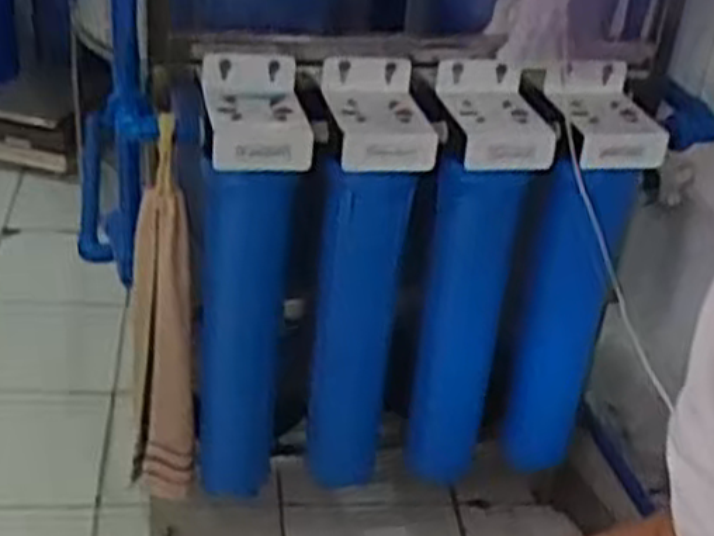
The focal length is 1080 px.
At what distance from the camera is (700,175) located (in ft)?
6.034

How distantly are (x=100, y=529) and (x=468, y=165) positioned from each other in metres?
0.888

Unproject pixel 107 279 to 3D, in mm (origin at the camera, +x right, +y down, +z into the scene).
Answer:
(-551, 25, 2385)

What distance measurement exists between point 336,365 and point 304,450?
0.656 ft

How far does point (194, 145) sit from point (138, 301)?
0.243 metres

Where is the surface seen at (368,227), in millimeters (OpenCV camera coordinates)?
(16, -53, 1412)

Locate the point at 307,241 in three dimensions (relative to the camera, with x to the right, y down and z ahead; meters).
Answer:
(-0.066, -0.035, 1.433)

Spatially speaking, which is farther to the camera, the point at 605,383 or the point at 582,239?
the point at 605,383

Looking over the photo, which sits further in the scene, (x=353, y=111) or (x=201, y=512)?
(x=201, y=512)

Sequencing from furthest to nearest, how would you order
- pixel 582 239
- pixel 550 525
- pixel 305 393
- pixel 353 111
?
pixel 550 525
pixel 305 393
pixel 582 239
pixel 353 111

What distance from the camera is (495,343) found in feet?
5.390

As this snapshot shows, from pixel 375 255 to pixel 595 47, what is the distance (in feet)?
1.314

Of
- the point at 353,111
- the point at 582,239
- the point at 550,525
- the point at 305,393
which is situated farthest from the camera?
the point at 550,525

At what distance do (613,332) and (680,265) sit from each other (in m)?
0.188

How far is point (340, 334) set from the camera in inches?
63.12

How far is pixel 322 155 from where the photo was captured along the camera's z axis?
1.285m

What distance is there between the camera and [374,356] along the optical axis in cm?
164.5

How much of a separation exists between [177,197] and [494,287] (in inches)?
19.08

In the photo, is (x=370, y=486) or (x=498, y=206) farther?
(x=370, y=486)

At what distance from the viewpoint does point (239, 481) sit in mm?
1755

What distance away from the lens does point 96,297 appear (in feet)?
7.789

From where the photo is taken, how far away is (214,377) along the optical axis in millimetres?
1625

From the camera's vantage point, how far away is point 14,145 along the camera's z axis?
2791 millimetres
